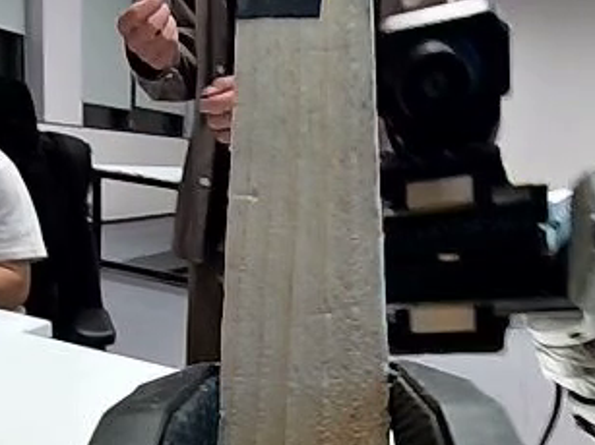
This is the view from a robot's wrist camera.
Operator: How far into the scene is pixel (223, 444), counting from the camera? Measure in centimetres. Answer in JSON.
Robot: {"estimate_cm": 8.8}
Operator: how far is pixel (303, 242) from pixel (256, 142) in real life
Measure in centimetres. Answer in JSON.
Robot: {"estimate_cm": 2.4}
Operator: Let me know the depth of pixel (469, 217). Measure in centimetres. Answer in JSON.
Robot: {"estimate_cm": 19.4}
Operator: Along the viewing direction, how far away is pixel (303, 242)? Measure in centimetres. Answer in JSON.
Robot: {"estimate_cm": 10.7}
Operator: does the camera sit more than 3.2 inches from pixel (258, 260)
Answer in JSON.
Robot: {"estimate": true}
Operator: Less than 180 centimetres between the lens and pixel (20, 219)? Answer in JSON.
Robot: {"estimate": true}
